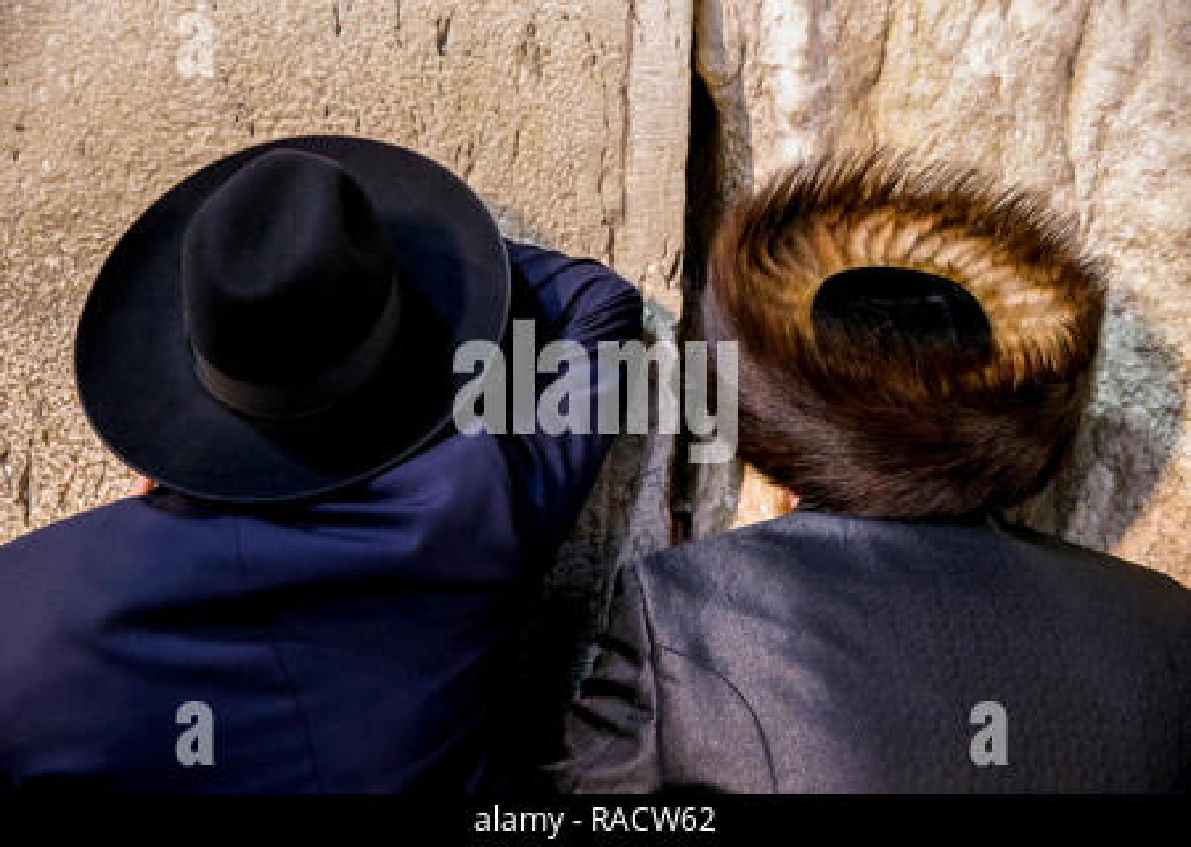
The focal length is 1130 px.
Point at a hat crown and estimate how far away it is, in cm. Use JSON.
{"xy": [284, 271], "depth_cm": 78.7}
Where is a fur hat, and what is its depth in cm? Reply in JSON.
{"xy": [903, 334], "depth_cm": 91.1}
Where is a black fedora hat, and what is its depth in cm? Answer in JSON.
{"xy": [292, 321], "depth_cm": 79.3}
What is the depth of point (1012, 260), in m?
0.970
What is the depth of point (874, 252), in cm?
97.7
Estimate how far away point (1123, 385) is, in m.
1.168
